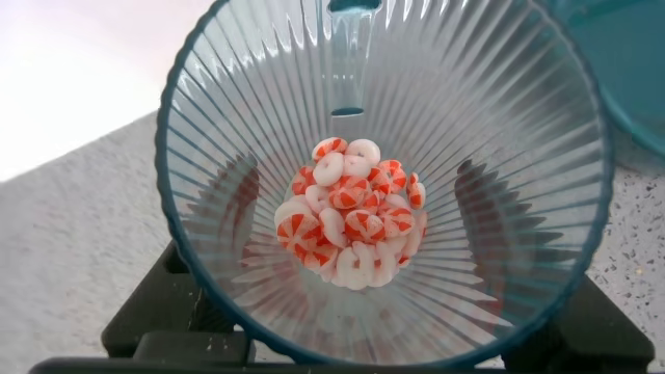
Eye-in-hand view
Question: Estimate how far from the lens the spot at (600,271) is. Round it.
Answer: Its depth is about 20 centimeters.

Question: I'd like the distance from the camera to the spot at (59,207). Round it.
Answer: Its depth is about 35 centimeters.

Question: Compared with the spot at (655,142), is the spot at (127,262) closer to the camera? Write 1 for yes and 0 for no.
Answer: 0

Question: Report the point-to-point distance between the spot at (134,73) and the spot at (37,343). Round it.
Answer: My estimate is 26 centimeters.

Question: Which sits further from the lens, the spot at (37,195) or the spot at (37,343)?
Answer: That would be the spot at (37,195).

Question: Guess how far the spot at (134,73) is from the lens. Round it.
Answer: Its depth is about 31 centimeters.

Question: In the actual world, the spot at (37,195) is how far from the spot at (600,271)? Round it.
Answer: About 51 centimeters.

